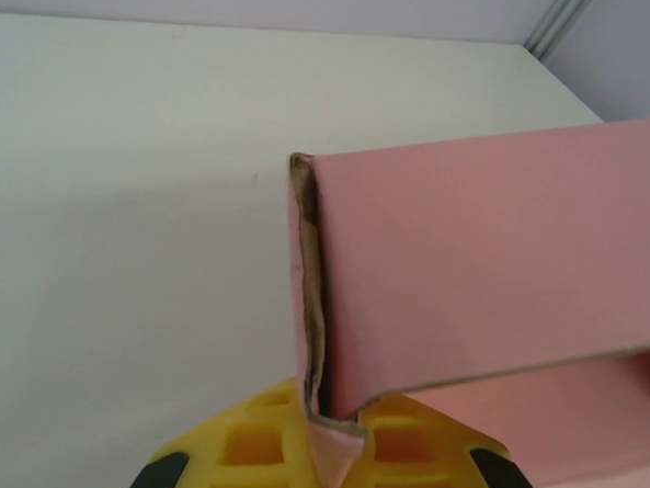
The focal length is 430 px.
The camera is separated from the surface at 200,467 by 6.0 cm.
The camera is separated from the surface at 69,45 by 37.5 cm.
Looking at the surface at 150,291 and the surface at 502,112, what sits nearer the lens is the surface at 150,291.
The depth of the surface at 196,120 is 36.5 cm.
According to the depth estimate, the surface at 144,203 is 29.8 cm from the camera.
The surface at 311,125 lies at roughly 40.8 cm from the camera.
